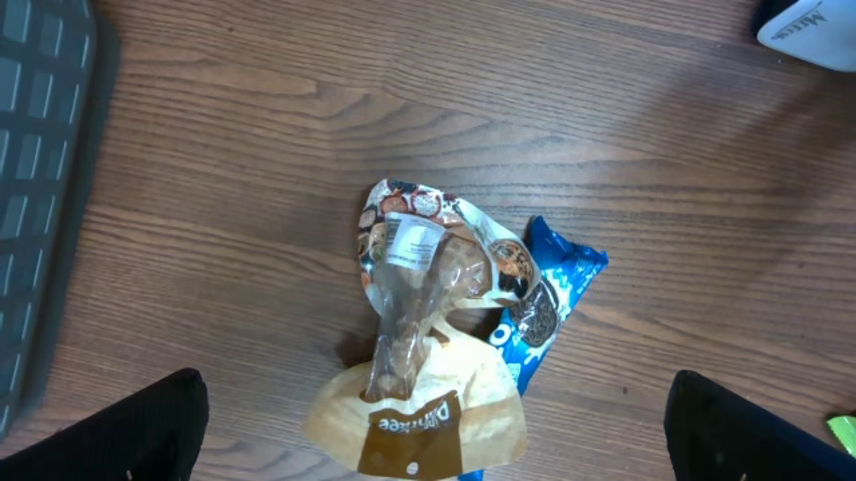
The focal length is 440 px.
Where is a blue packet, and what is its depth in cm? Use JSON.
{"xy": [571, 262], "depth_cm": 29.9}
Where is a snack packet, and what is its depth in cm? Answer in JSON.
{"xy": [415, 418], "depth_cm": 29.1}
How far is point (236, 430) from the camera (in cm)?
33.8
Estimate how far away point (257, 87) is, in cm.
31.6
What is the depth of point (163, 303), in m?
0.329
